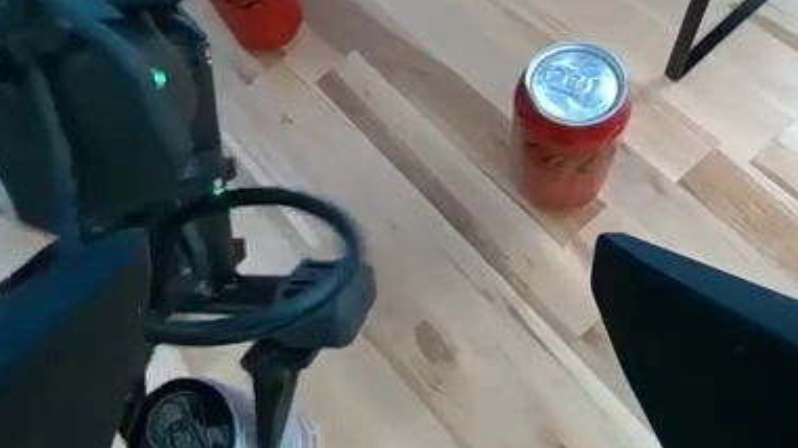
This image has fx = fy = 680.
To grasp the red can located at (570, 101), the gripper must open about 60 millimetres.
